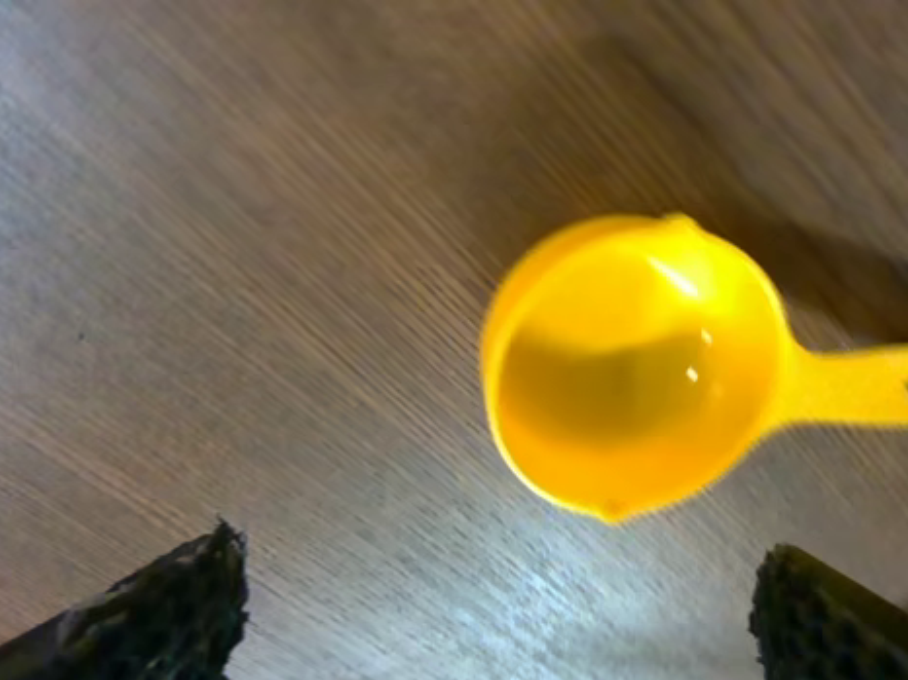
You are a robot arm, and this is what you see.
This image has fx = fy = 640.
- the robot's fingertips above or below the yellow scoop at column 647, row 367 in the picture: Below
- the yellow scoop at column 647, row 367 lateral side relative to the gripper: Right
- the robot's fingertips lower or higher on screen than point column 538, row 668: Higher
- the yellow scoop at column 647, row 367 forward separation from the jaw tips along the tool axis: 0.067 metres
